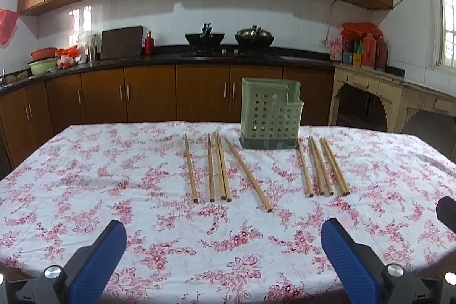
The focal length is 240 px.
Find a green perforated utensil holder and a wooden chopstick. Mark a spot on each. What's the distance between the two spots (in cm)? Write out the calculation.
Green perforated utensil holder: at (271, 105), depth ≈ 46.6 cm
Wooden chopstick: at (245, 168), depth ≈ 42.2 cm
Gap in the image plane ≈ 14.0 cm
Depth gap = 46.6 - 42.2 = 4.4 cm
Straight-line distance = √(gap in the image plane² + depth gap²) = √(14.0² + 4.4²) = 14.7 cm
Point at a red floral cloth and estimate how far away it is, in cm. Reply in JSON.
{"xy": [205, 270], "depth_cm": 22.8}
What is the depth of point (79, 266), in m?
0.070
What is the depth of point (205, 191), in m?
0.362
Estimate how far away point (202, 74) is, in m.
1.547
